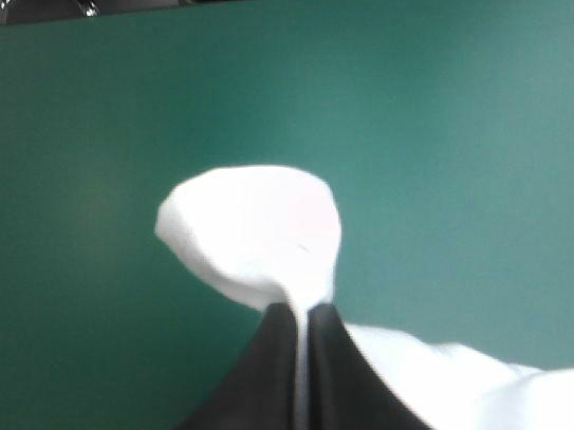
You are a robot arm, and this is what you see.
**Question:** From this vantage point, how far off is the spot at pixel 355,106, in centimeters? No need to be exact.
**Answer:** Approximately 30 centimeters

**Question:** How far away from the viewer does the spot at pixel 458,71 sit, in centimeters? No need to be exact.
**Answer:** Approximately 30 centimeters

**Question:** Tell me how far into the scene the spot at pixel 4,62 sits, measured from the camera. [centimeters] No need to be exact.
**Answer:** Approximately 33 centimeters

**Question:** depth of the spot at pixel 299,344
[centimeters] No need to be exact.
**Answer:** Approximately 10 centimeters

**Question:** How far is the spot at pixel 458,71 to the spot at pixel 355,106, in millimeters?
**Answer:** Approximately 63 millimeters

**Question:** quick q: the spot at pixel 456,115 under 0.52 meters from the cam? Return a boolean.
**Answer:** True

